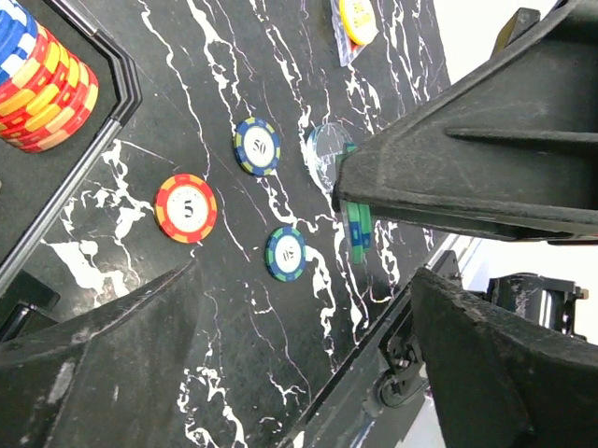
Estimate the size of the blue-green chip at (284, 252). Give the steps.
Actual span ≈ 4.0 cm
Edges: (283, 226), (287, 281)
Apparent span = √((287 - 283)² + (281 - 226)²) = 55 px
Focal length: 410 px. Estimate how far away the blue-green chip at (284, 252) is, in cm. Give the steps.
Depth = focal length × actual span / apparent span = 410 × 4.0 / 55 = 29.8 cm
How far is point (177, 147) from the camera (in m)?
0.232
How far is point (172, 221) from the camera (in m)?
0.225
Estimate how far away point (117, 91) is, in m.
0.156
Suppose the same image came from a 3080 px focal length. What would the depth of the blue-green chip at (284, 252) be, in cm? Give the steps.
Depth = focal length × actual span / apparent span = 3080 × 4.0 / 55 = 224.0 cm
